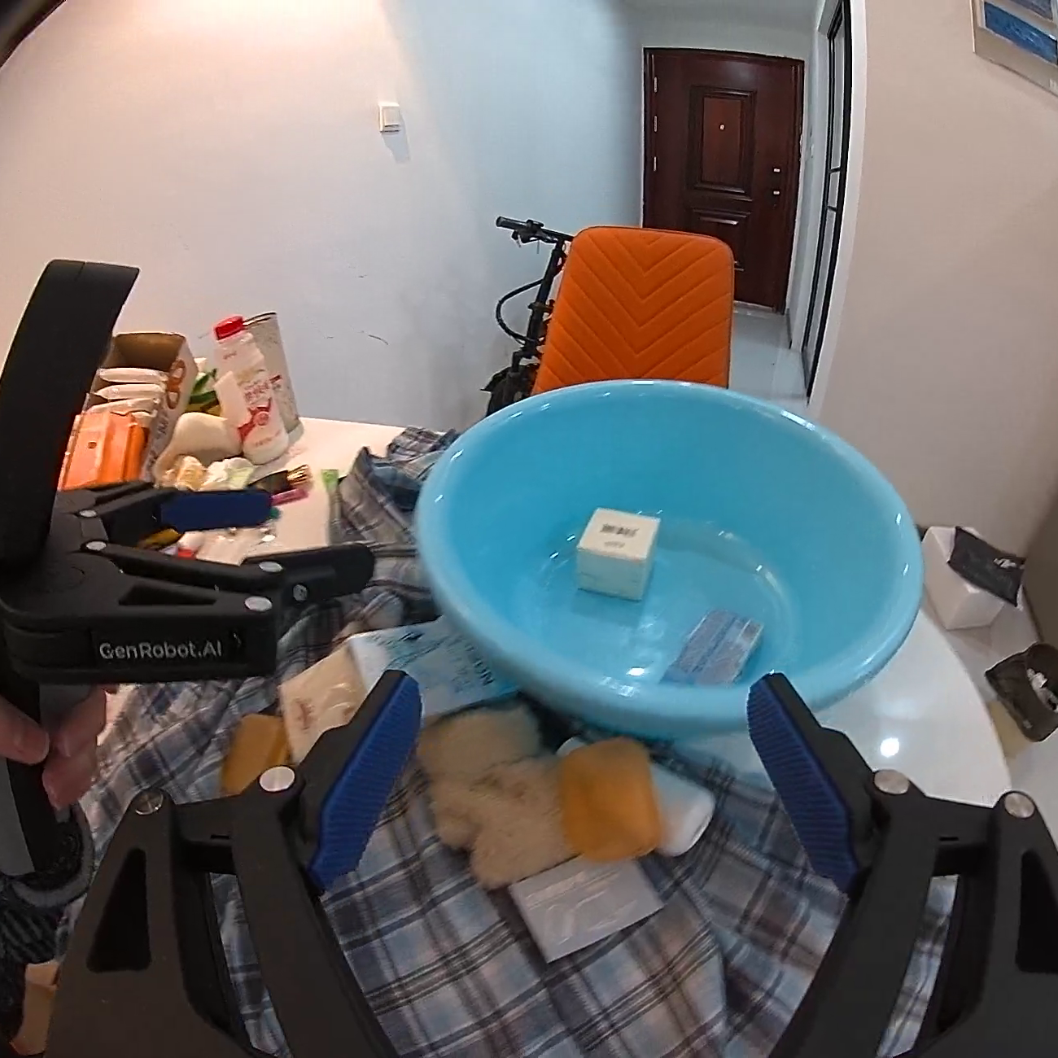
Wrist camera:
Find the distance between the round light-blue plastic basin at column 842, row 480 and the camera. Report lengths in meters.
0.315 m.
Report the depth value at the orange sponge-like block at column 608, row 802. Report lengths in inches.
8.5 in.
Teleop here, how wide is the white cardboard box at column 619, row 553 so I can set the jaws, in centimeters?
5.5 cm.
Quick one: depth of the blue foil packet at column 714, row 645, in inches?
12.6 in.
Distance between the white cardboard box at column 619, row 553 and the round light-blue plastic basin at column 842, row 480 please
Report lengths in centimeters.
16.9 cm.
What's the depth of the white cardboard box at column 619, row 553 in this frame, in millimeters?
354 mm.
